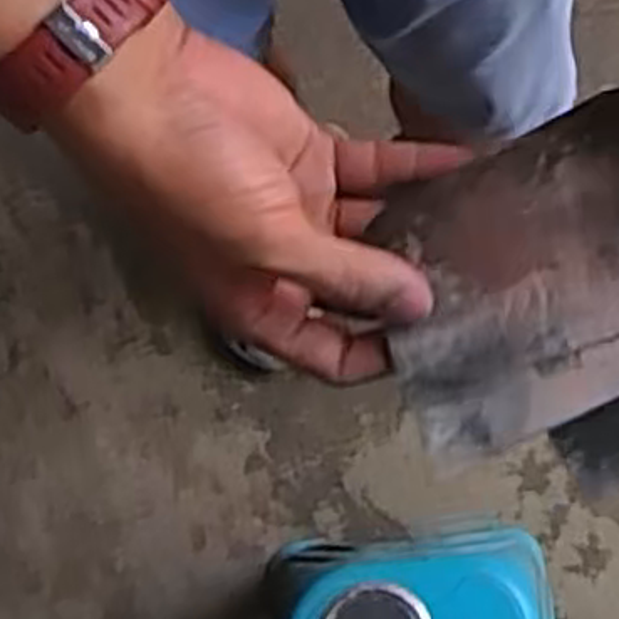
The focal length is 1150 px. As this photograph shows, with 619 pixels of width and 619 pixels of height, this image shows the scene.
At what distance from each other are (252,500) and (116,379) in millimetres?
205

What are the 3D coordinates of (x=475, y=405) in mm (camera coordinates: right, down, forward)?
(61, 35, 420)

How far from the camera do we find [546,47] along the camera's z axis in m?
0.734

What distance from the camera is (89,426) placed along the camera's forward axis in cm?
130.5

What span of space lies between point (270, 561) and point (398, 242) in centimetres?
88.4

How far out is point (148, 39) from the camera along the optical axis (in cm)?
38.7

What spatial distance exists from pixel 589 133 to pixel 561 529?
900mm

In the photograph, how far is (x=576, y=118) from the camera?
39.5cm

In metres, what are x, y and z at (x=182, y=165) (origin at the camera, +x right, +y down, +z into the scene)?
(-0.041, -0.046, 0.376)

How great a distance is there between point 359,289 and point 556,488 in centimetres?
89.8

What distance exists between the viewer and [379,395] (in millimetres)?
1273

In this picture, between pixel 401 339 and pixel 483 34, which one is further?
pixel 483 34

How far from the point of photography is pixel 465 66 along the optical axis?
736 mm

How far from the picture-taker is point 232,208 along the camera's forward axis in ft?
1.237

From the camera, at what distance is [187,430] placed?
50.80 inches

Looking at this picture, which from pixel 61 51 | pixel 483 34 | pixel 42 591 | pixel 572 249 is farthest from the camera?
pixel 42 591

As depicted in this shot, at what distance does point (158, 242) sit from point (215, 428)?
0.759 ft

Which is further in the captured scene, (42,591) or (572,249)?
(42,591)

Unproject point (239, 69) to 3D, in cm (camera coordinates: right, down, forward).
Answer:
(-2.5, -8.5, 41.1)

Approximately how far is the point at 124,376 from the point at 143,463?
10.0 centimetres

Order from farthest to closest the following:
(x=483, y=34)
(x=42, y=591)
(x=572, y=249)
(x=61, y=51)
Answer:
1. (x=42, y=591)
2. (x=483, y=34)
3. (x=572, y=249)
4. (x=61, y=51)

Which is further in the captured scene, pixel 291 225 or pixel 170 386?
pixel 170 386

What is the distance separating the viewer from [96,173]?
4.533 feet
